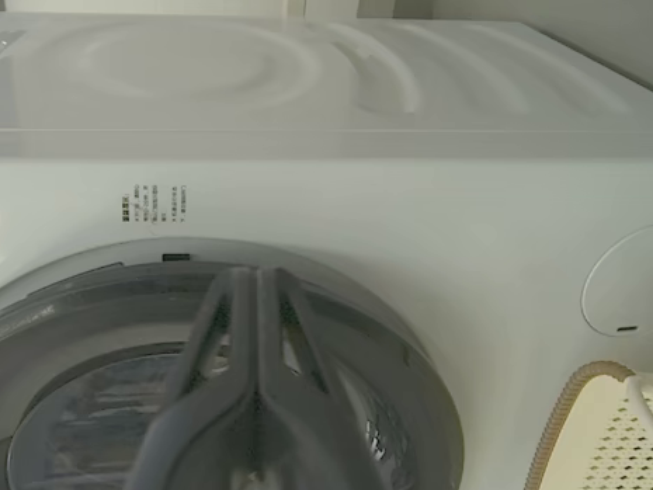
Q: Out of the spot at pixel (138, 170) and the spot at pixel (427, 294), which is closer in?
A: the spot at pixel (138, 170)
Q: What's the distance between the spot at pixel (427, 294) and the spot at pixel (3, 388)?
A: about 12.5 inches
Q: Does the spot at pixel (94, 319) or the spot at pixel (24, 41) sit farther from the camera?
A: the spot at pixel (24, 41)
Q: The spot at pixel (3, 388) nearer to the lens than the spot at pixel (570, 59)?
A: yes
Q: If you measured straight from the spot at pixel (94, 319) to the spot at pixel (24, 41) with a ruler, what would you get?
A: about 11.9 inches
Q: what depth is the spot at pixel (587, 388) at
A: about 22.8 inches
Q: How far does the spot at pixel (587, 388) sit from the spot at pixel (138, 170)?
A: about 15.1 inches
